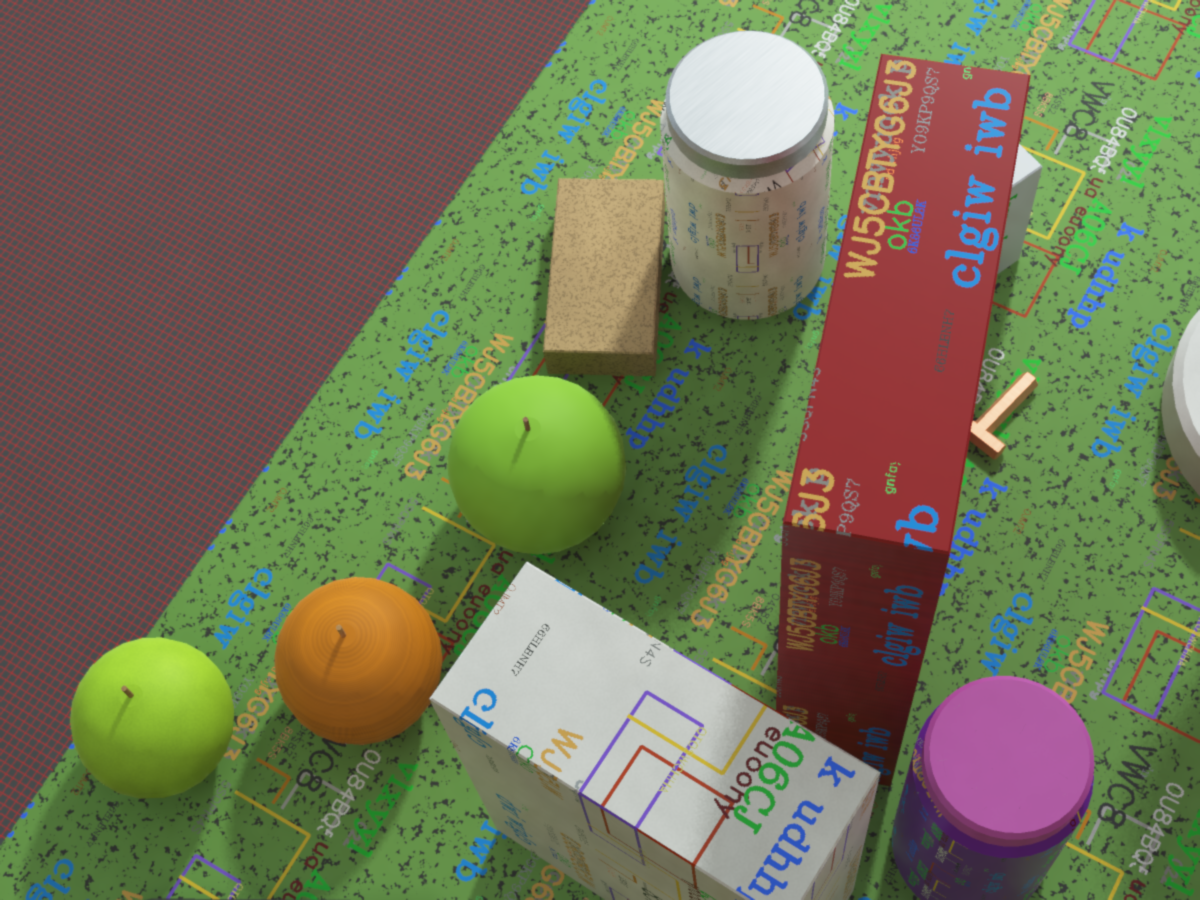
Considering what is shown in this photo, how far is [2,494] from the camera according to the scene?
196.7 cm

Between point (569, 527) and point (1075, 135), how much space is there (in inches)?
13.96

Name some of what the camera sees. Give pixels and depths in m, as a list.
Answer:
- box (605, 277): 0.936 m
- hex key (1000, 415): 0.907 m

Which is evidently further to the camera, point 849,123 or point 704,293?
point 849,123

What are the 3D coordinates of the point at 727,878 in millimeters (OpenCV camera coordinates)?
(43, 146, 634)

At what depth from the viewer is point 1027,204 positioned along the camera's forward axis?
0.900 metres

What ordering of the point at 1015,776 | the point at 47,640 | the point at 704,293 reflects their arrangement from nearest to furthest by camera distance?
1. the point at 1015,776
2. the point at 704,293
3. the point at 47,640

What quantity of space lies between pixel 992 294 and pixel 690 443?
0.313 metres

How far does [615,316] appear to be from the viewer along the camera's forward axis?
926mm

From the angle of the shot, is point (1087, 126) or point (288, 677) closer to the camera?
point (288, 677)

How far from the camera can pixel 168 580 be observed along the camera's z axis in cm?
191.1

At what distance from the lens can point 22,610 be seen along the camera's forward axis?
75.17 inches

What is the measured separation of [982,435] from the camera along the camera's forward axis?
0.902 m

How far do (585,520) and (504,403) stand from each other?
65 mm

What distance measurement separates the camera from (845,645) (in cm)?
68.6

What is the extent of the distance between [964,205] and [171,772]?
1.398 feet

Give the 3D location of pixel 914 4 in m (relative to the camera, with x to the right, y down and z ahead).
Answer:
(0.172, -0.244, 1.024)

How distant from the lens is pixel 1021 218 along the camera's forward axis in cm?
90.9
